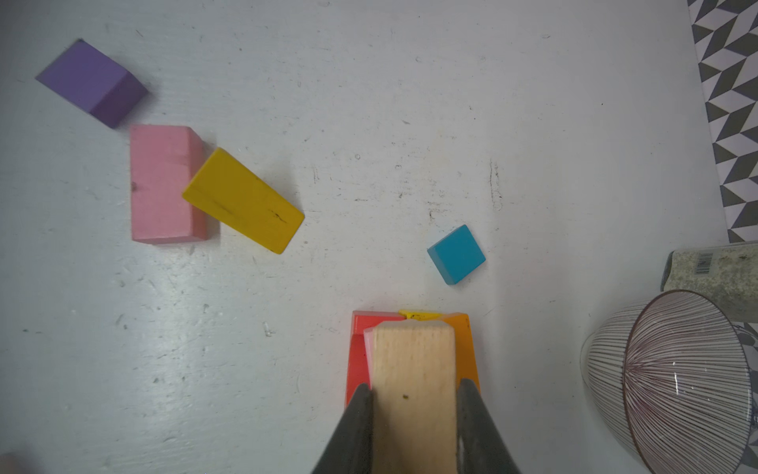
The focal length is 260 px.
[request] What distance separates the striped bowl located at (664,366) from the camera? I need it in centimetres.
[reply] The z-distance from the camera to the striped bowl located at (664,366) is 20.2 cm.
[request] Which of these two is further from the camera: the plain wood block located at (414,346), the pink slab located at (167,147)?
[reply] Of the two, the plain wood block located at (414,346) and the pink slab located at (167,147), the farther is the pink slab.
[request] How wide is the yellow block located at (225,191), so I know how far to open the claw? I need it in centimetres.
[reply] The width across the yellow block located at (225,191) works out to 3.0 cm.
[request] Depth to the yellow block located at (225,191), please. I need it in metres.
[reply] From where the picture was taken, the yellow block located at (225,191) is about 0.139 m away.
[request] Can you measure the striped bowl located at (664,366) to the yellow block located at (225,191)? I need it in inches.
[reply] The direct distance between the striped bowl located at (664,366) and the yellow block located at (225,191) works out to 12.6 in.
